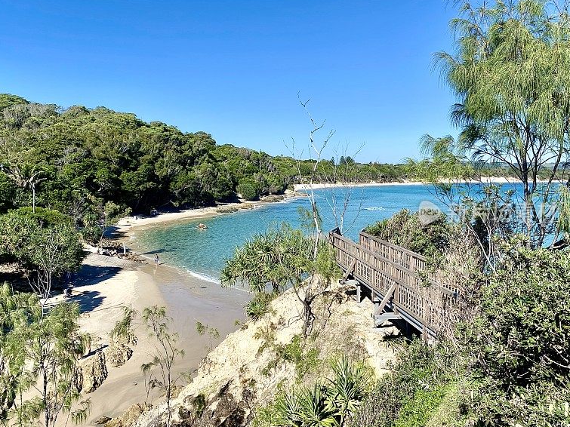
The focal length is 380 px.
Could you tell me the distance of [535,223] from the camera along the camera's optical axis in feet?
24.7

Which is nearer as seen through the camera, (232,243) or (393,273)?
(393,273)

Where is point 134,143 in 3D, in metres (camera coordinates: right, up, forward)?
(-26.88, 12.42, 67.62)

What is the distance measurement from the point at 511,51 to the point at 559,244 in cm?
388

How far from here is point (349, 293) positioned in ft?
41.5

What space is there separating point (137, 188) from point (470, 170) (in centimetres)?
5801

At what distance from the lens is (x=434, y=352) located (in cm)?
735

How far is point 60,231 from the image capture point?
24540 mm

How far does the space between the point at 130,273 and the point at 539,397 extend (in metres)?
29.3

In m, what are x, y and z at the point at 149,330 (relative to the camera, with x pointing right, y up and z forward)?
(-6.59, -5.69, 18.55)

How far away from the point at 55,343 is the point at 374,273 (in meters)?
8.03

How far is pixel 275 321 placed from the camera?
1376cm

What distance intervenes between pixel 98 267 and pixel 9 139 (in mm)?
43431

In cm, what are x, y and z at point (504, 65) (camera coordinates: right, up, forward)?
(411, 278, 713)

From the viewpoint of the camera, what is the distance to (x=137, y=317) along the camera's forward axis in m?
20.3

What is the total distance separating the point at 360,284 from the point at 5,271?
23870 mm

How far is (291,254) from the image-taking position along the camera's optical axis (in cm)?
1416

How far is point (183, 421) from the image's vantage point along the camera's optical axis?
34.5 ft

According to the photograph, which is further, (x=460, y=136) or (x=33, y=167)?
(x=33, y=167)

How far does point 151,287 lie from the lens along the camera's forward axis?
26.1 metres

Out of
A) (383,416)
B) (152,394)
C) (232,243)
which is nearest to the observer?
(383,416)

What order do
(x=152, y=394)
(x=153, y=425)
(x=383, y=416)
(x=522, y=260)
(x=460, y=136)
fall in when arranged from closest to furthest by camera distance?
(x=522, y=260) → (x=383, y=416) → (x=460, y=136) → (x=153, y=425) → (x=152, y=394)

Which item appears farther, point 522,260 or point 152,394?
point 152,394
